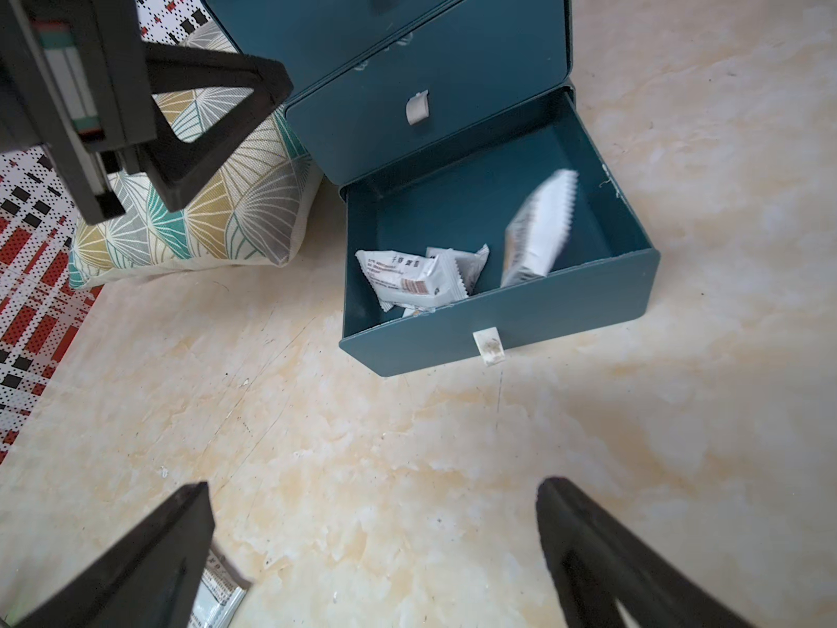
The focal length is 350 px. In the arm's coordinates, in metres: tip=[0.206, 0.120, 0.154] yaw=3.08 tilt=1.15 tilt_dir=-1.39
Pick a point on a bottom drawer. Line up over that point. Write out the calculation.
Bottom drawer: at (445, 199)
Spot straight below the gripper: (493, 549)
Offset right in the picture ≈ 0.010 m, after correcting for the viewing angle (in raw pixels, the point is left of the landing spot)
Offset up in the picture ≈ 0.266 m
Picture right, in the arm's axes = (cos(yaw), sin(yaw)) = (cos(3.08), sin(3.08)) = (-0.998, 0.062)
Picture up, in the arm's axes = (-sin(yaw), cos(yaw)) = (-0.062, -0.998)
Move = offset right · picture right + offset up · picture up = 0.010 · (-0.998, 0.062) + 0.266 · (-0.062, -0.998) = (-0.026, -0.265) m
New position = tip + move = (0.206, 0.120) + (-0.026, -0.265) = (0.180, -0.145) m
Length of the move = √((-0.026)² + (-0.265)²) = 0.266 m
Lined up already (within 0.02 m)? 0.266 ≥ 0.02, so no
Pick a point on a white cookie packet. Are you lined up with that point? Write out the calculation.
White cookie packet: at (539, 225)
Spot straight below the gripper: (493, 549)
Offset right in the picture ≈ 0.070 m
Offset up in the picture ≈ 0.137 m
Picture right, in the arm's axes = (cos(yaw), sin(yaw)) = (cos(3.08), sin(3.08)) = (-0.998, 0.062)
Picture up, in the arm's axes = (-sin(yaw), cos(yaw)) = (-0.062, -0.998)
Move = offset right · picture right + offset up · picture up = 0.070 · (-0.998, 0.062) + 0.137 · (-0.062, -0.998) = (-0.078, -0.132) m
New position = tip + move = (0.206, 0.120) + (-0.078, -0.132) = (0.128, -0.012) m
Length of the move = √((-0.078)² + (-0.132)²) = 0.153 m
Lined up (within 0.02 m)? 0.153 ≥ 0.02, so no
